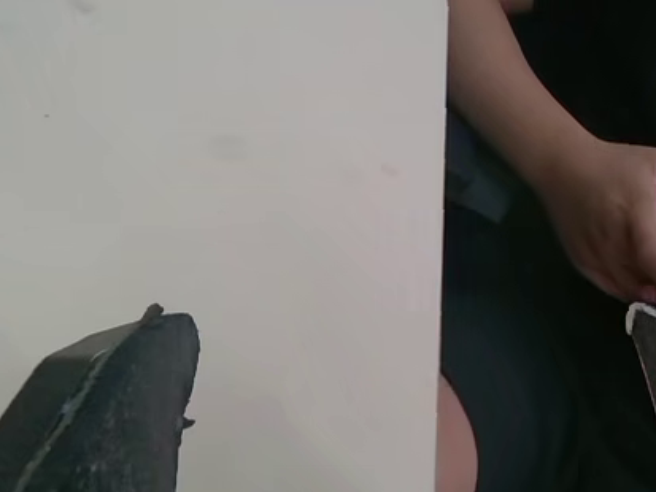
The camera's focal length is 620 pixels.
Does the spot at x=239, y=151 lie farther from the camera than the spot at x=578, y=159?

nope

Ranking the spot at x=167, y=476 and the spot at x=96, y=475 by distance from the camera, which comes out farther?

the spot at x=167, y=476

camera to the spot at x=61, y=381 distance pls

around 6.9 centimetres

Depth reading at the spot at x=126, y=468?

around 7.0 centimetres

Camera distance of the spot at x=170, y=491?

around 8.7 centimetres

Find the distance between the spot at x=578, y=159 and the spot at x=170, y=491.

around 40.8 centimetres

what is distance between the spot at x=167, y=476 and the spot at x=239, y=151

around 12.3 centimetres

